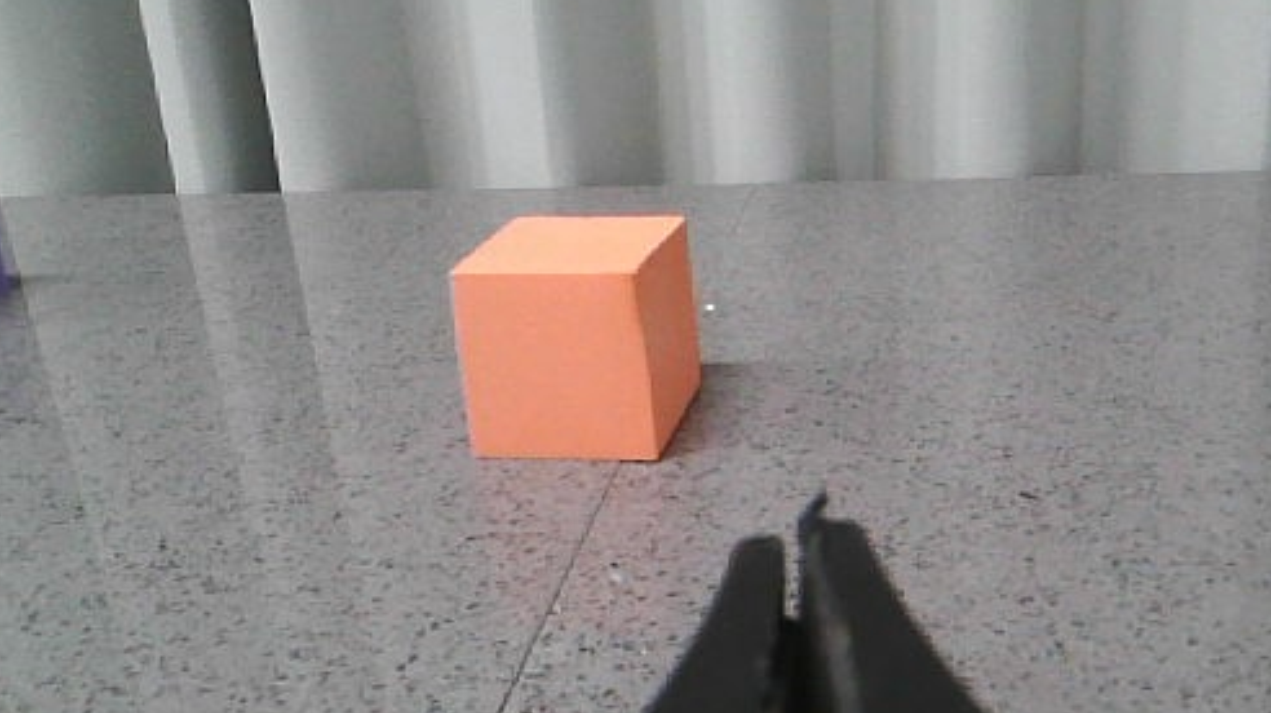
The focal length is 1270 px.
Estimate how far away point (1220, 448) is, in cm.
38.2
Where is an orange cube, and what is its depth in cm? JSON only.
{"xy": [574, 334], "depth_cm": 38.3}
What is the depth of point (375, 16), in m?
0.726
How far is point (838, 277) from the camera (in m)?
0.551
